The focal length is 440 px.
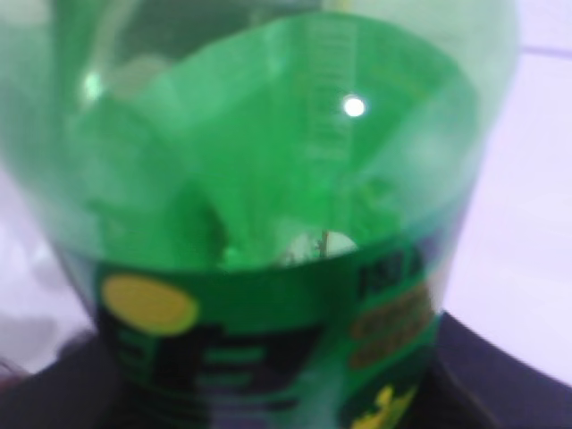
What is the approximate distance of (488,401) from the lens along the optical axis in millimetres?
59

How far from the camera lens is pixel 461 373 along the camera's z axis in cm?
6.7

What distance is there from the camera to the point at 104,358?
0.243 feet

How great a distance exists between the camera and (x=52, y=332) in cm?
21.5

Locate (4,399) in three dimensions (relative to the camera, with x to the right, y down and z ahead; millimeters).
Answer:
(-40, 28, 62)

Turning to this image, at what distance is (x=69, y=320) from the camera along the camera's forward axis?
223 mm

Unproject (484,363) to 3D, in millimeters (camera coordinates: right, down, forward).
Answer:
(31, 26, 71)

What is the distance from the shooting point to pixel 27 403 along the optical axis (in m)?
0.060

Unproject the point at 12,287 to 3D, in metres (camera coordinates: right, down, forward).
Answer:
(-0.118, 0.038, 0.190)

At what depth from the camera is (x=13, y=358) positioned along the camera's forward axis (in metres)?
0.197

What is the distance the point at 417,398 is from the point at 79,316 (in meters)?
0.201

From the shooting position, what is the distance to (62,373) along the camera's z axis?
69 millimetres

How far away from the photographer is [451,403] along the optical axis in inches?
2.45
